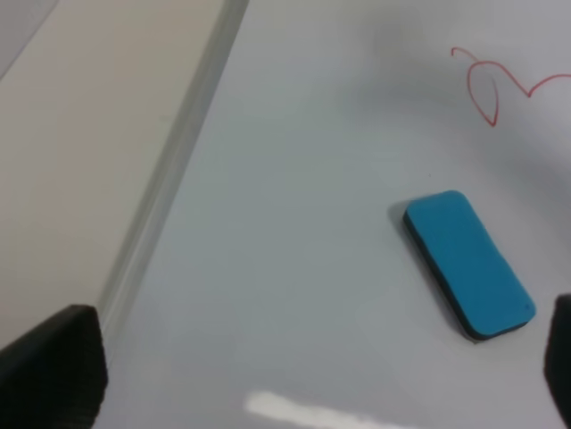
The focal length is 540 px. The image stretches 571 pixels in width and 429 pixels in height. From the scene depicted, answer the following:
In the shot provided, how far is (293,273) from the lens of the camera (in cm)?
37.0

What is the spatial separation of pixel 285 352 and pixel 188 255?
0.309 feet

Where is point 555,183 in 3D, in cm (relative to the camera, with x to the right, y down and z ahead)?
(20.8, -2.7, 43.0)

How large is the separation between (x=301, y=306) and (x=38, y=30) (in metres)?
0.34

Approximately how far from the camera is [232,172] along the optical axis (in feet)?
1.36

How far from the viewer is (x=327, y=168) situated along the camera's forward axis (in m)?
0.42

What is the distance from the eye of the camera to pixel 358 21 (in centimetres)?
51.1

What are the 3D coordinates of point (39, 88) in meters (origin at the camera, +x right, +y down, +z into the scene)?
(-0.203, -0.105, 0.442)

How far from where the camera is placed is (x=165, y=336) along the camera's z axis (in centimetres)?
33.2

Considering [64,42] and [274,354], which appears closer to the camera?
[274,354]

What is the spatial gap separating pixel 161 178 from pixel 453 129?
0.786ft

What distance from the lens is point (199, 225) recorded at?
38.4 centimetres

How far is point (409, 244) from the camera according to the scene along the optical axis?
0.39 m

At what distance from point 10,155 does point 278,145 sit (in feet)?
0.65

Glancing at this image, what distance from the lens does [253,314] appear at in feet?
1.14

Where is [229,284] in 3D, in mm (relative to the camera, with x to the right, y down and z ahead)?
(-40, 44, 358)

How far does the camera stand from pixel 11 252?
35.4 cm

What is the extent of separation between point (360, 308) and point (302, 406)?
0.252ft

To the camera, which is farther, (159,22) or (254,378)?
(159,22)

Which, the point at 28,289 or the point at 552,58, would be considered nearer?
the point at 28,289

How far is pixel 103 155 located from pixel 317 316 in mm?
203
